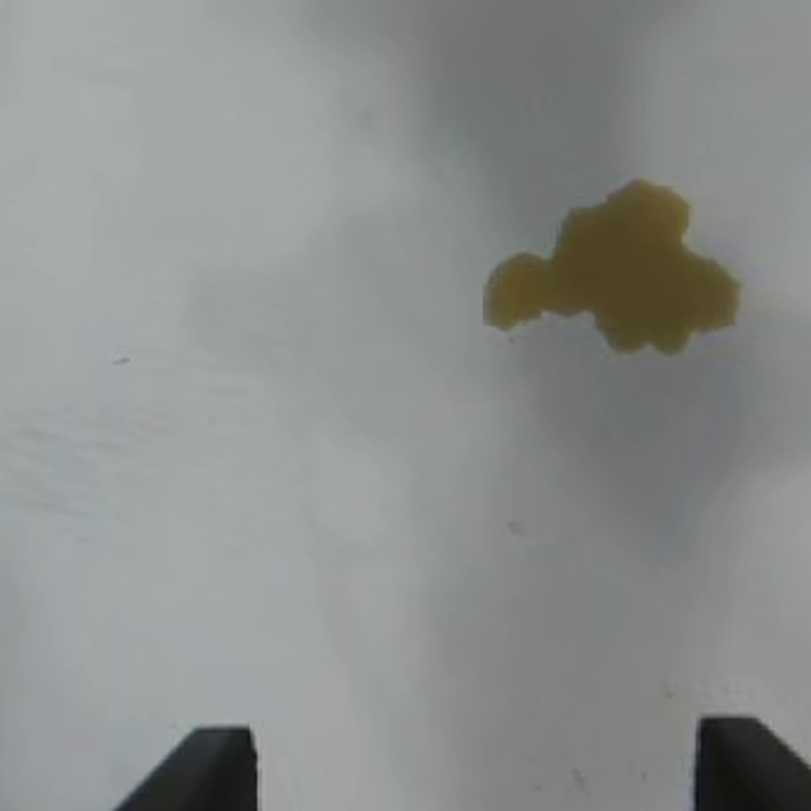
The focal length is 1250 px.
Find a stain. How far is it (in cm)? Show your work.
Pixel: (621, 265)
Edge pixels: (567, 218), (639, 350)
Apparent size = sqrt((639 - 567)**2 + (350 - 218)**2) = 150 px
True size ~ 3.7 cm
Distance = focal length * true size / apparent size = 1250 * 3.7 / 150 = 30.8 cm
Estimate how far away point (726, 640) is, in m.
0.299
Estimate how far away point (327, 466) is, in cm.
35.2
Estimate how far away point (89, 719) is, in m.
0.408
